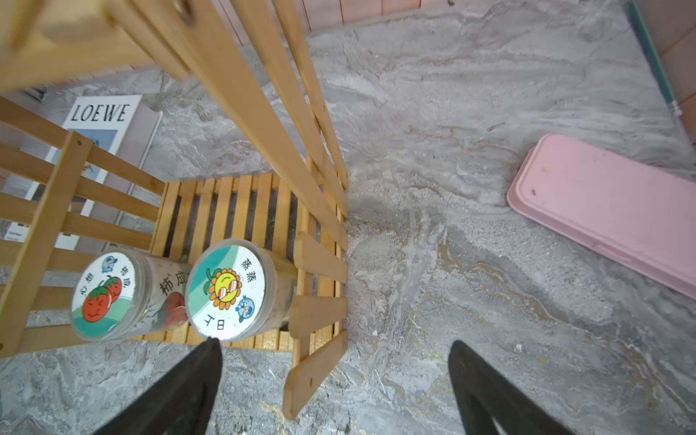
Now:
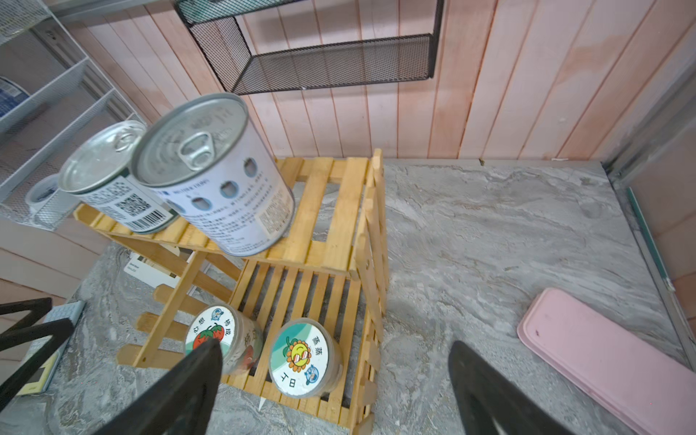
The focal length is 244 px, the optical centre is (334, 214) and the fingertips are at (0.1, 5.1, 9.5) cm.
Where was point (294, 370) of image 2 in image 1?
[222, 308]
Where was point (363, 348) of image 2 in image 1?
[296, 253]
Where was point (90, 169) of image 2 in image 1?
out of view
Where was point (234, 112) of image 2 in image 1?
out of view
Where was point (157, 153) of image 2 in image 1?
out of view
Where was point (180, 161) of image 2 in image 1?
out of view
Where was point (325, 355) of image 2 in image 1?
[261, 279]
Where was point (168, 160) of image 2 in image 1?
out of view
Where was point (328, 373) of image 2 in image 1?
[268, 301]
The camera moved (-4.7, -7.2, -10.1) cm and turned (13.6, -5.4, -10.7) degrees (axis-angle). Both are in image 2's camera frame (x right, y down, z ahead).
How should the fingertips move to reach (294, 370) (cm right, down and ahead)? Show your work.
In image 1: (222, 308)
Lens distortion: small
With the camera's turn undone = (222, 308) rotated by (-13.6, 5.4, 10.7) degrees = (216, 353)
Shift in x = 216 - 294 = -78 px
Pixels from centre = 216 - 334 = -118 px
Depth = (focal length × move right - pixels from centre × move ahead) / shift = (244 × (-4.7) - (-118) × (-10.1)) / (-78) = (-1146.8 - 1191.8) / (-78) = -2338.6 / (-78) = 30.0 cm
Right of the camera ≈ -4.8 cm
Down from the camera ≈ 18.0 cm
Offset = (right, down, depth) - fingertips = (-4.8, 18.0, 30.0) - (0.1, 5.1, 9.5) = (-4.9, 12.9, 20.5) cm
Between the fingers? no
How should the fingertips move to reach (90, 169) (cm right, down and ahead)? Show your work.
In image 1: out of view, so can't triangulate
Depth by eye ≈ 19.7 cm
Right of the camera ≈ -19.7 cm
Down from the camera ≈ -3.4 cm
Offset = (right, down, depth) - fingertips = (-19.7, -3.4, 19.7) - (0.1, 5.1, 9.5) = (-19.8, -8.5, 10.2) cm
Between the fingers? no
